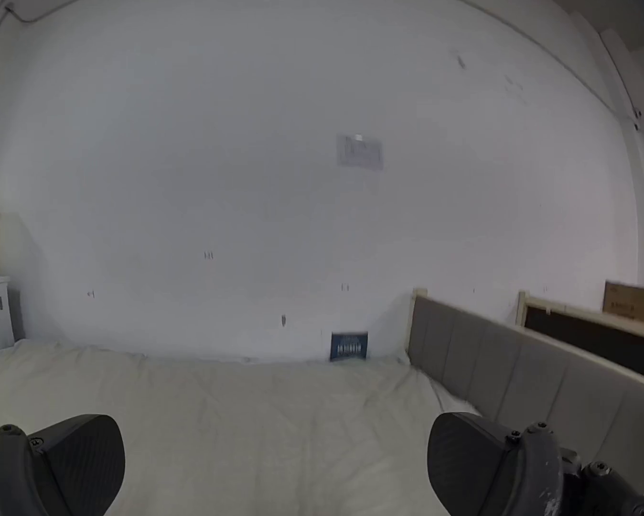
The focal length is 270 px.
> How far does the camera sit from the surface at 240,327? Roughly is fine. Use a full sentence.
The distance between the lens and the surface at 240,327 is 114 cm.
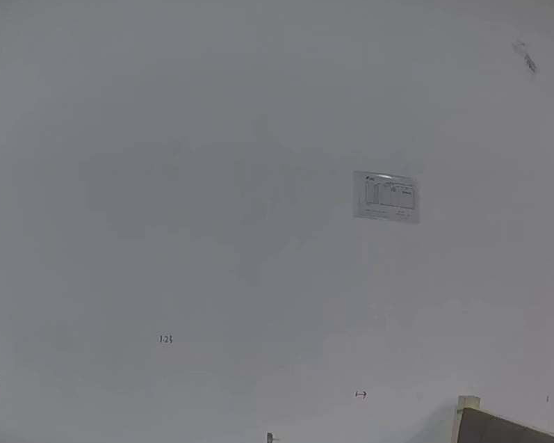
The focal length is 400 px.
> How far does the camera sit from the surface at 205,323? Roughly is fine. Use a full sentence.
The distance between the lens and the surface at 205,323 is 115 cm.
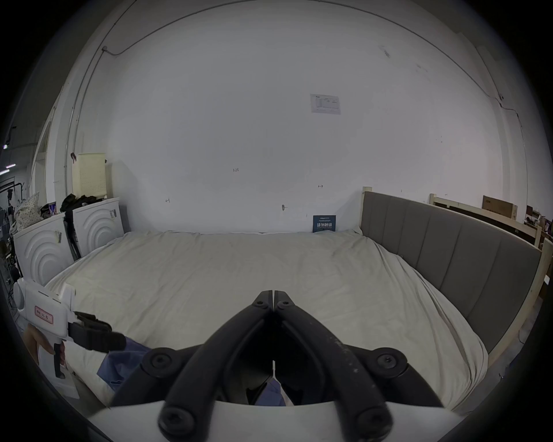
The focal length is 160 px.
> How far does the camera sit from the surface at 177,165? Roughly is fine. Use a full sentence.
The distance between the lens and the surface at 177,165 is 112 cm.
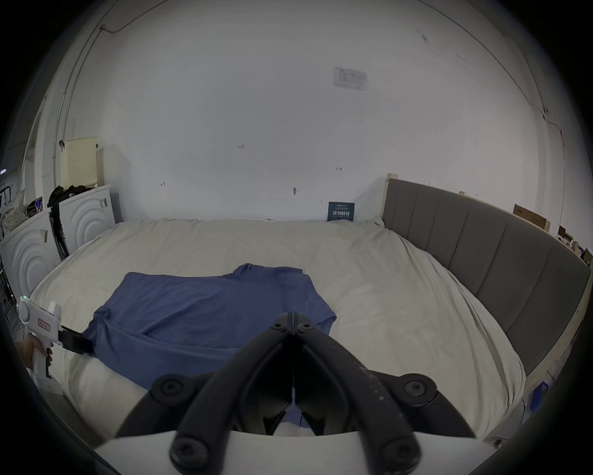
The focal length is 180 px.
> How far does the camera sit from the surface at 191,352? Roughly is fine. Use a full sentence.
The distance between the lens and the surface at 191,352 is 26 cm.
